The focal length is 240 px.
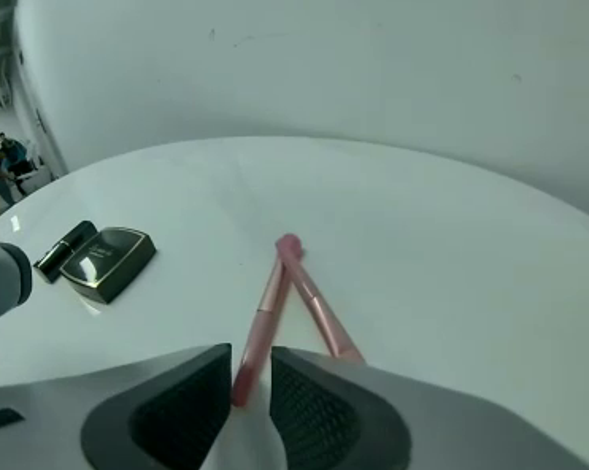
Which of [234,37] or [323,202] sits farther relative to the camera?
[234,37]

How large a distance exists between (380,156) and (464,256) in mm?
200

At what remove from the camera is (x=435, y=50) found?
9.85 inches

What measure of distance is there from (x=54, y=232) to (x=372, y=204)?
0.38 metres

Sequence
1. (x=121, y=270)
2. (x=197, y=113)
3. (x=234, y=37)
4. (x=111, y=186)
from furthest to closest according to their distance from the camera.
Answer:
(x=197, y=113), (x=234, y=37), (x=111, y=186), (x=121, y=270)

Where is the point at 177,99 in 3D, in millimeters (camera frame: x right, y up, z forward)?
(-294, 355, 523)

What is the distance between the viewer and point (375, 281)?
0.511 feet

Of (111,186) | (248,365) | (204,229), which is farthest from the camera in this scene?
(111,186)

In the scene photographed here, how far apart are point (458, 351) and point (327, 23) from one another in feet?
1.36

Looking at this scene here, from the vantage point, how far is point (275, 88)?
39.4cm

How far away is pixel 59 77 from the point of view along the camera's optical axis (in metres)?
0.86

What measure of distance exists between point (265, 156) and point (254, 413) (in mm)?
320

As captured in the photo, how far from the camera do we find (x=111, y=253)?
15.4cm

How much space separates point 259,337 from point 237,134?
0.47m

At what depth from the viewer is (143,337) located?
0.401ft

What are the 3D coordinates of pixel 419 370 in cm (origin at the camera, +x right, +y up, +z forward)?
(6.5, -6.8, 10.8)

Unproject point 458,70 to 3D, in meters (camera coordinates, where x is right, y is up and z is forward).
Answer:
(0.218, 0.207, 0.251)

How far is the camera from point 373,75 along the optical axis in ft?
1.01

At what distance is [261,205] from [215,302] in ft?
0.39

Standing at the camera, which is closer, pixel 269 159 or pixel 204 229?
pixel 204 229

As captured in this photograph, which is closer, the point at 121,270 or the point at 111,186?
the point at 121,270

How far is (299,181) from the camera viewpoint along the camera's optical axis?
27.3cm

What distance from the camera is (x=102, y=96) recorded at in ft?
2.31
